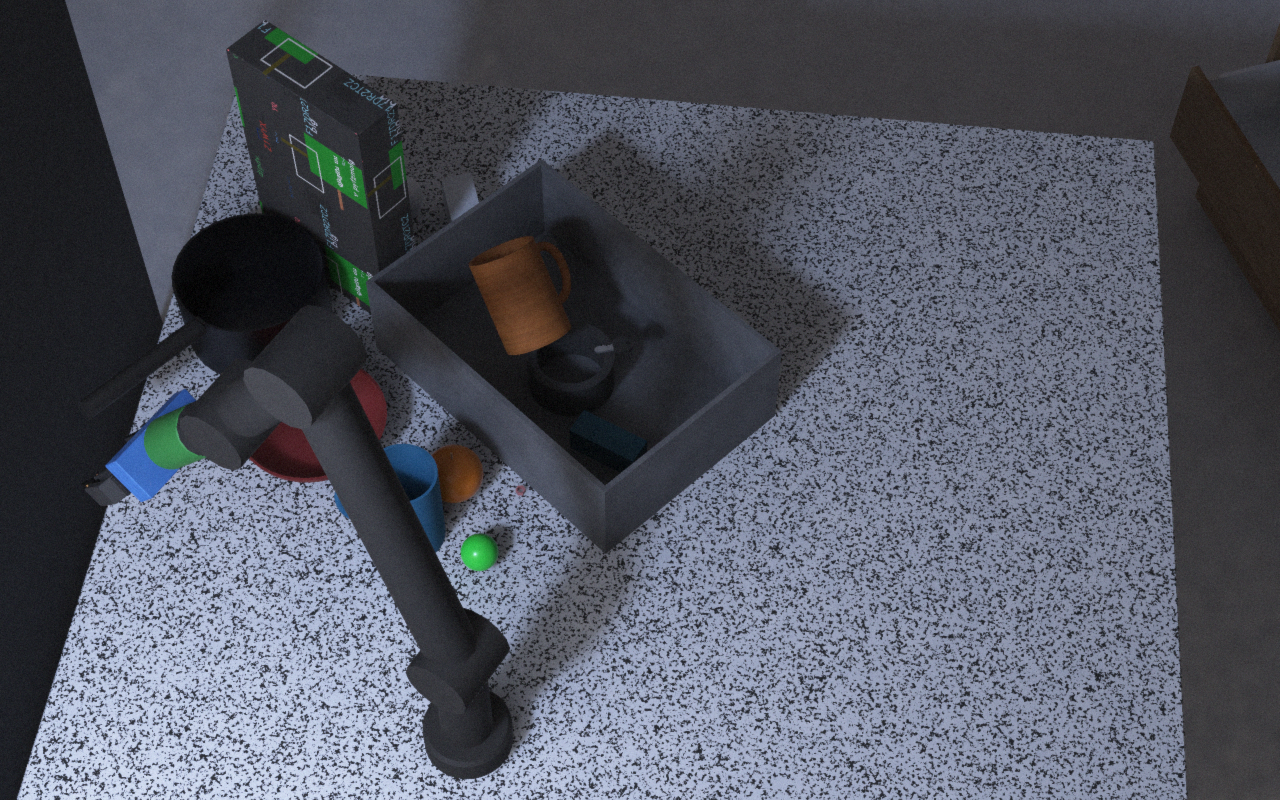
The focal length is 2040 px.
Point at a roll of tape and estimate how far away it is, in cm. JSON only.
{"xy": [573, 393], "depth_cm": 223.1}
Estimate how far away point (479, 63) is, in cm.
344.3
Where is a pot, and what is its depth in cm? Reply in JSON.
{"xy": [231, 294], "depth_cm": 236.3}
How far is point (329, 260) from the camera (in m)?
2.33
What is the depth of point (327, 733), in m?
2.04
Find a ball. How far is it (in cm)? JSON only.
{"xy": [479, 552], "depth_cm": 212.5}
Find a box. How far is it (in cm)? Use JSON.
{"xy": [324, 155], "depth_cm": 216.3}
